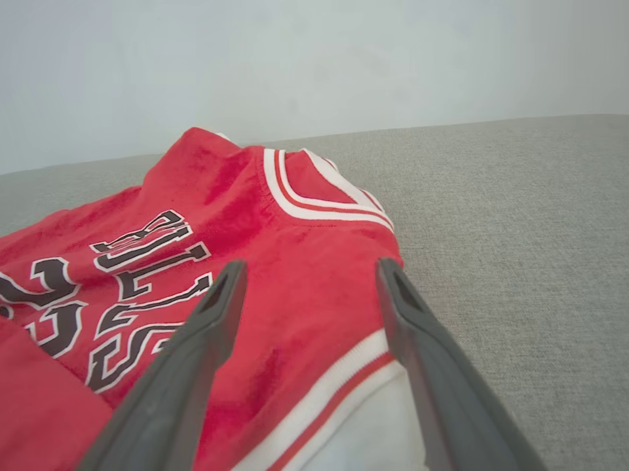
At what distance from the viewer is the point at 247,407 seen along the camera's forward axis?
123 mm

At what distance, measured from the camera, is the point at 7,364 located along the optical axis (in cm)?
16.0

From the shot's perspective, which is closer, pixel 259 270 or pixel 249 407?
pixel 249 407

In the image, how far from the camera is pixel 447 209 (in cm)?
23.2

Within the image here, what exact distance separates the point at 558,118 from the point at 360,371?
0.438 metres

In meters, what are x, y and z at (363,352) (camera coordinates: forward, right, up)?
(0.110, 0.017, -0.041)

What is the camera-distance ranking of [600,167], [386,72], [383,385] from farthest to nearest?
[386,72] > [600,167] > [383,385]

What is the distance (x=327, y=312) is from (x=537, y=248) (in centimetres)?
14.6

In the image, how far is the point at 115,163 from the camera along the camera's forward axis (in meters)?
0.426

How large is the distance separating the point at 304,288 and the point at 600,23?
1.973ft

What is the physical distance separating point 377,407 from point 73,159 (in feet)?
2.651

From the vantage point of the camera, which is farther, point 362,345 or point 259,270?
point 259,270

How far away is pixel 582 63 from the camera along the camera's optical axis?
18.72 inches

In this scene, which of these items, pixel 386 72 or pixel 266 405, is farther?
pixel 386 72

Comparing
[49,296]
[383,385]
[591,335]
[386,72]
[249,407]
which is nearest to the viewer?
[383,385]

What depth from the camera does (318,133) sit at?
1.933 ft

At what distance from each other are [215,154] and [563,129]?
359 millimetres

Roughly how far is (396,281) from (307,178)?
14.3cm

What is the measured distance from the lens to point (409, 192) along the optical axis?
0.256m

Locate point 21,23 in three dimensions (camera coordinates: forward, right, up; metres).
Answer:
(0.543, -0.491, 0.357)

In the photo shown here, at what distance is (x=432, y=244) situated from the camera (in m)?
0.205

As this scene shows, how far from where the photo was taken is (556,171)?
0.261 metres

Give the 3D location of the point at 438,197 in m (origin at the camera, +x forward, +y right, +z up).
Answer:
(0.247, 0.096, 0.029)
